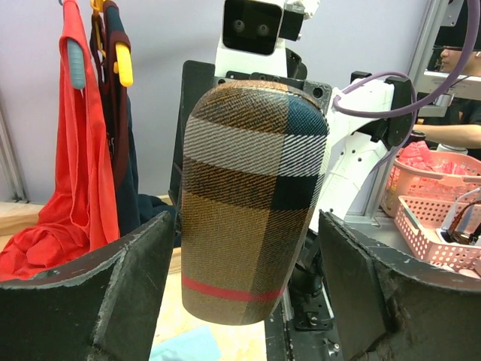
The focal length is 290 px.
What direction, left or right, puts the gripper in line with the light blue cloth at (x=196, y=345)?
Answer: left
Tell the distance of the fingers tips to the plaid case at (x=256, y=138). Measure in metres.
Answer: 0.053 meters
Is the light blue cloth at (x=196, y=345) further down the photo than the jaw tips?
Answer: yes
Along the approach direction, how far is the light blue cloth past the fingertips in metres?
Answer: 0.017 meters
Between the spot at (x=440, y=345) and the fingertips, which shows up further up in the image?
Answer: the fingertips
